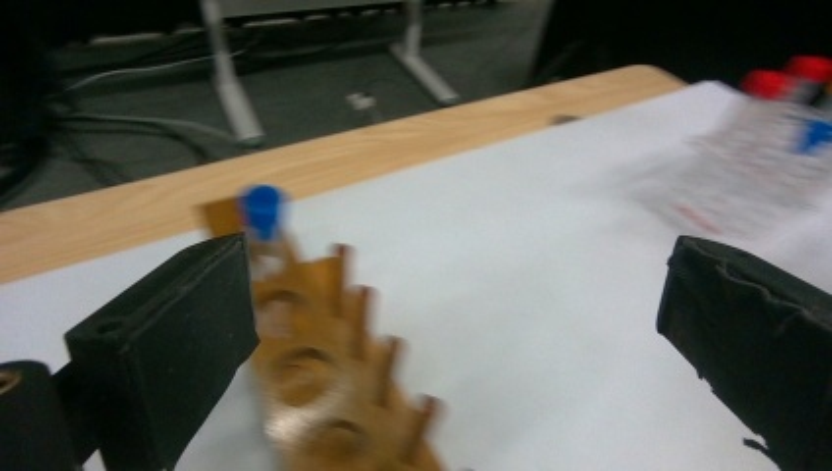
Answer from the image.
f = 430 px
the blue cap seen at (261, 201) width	1.3cm
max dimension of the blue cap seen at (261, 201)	2.1cm
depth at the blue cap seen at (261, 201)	16.4cm
